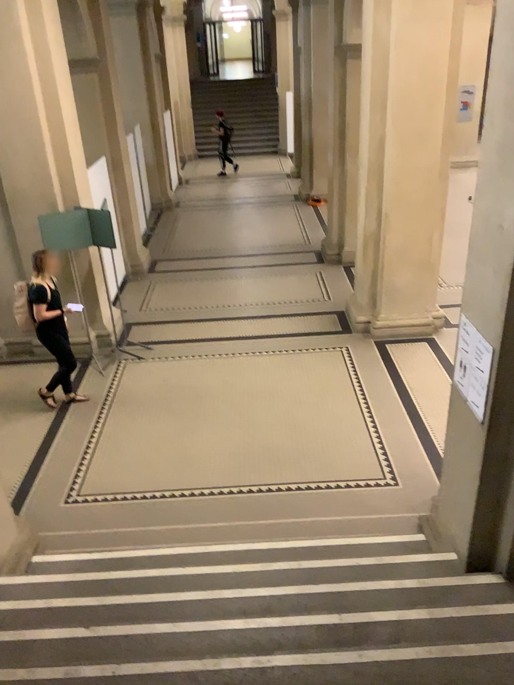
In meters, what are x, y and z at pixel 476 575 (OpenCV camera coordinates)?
(1.26, 1.37, 3.25)

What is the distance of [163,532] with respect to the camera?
4.18 m

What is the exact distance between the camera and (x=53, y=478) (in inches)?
192

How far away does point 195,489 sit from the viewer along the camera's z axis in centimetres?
469

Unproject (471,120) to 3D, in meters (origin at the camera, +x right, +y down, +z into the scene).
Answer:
(1.07, -1.06, 2.82)

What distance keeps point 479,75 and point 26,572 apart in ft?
12.5

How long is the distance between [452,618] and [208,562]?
4.90ft

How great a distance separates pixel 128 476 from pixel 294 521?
5.05ft

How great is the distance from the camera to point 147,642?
8.92 feet

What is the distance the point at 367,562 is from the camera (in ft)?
11.5

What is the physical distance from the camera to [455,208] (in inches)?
119

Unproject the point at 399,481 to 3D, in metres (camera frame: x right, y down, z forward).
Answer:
(1.16, 1.19, 4.61)

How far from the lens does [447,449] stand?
132 inches

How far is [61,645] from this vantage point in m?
2.70

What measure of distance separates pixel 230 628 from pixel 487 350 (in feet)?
6.24

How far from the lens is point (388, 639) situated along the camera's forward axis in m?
2.66

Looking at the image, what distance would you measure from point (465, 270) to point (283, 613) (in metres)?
2.03
